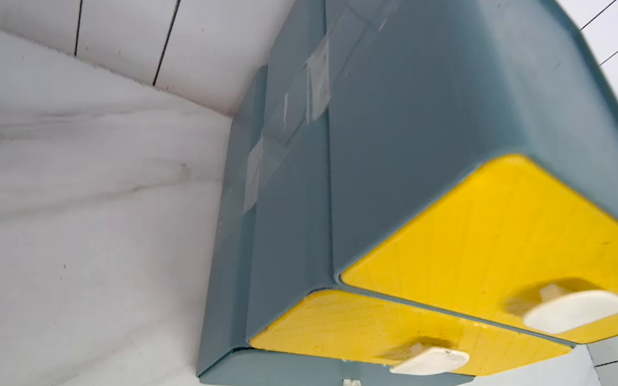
- how far away is the surface at [68, 188] from the camera in this shot
Report lengths in centimetres. Just the number.
= 24.8
- Guess how far the surface at [412, 179] is from the lens. Report lengths in centimetres. Just the number.
= 10.7
- When you look at this photo, can you tell me which of the two, the surface at [63, 374] or the surface at [571, 260], is positioned farther away from the camera that took it?
= surface at [63, 374]
- What's the as-the-crow-flies distance from the surface at [468, 91] to the surface at [571, 260] (centimetres)? Just the number.
= 6.8
- How far into the scene is the surface at [504, 107], counting from the camera (centimetres)? Just the number.
= 9.3
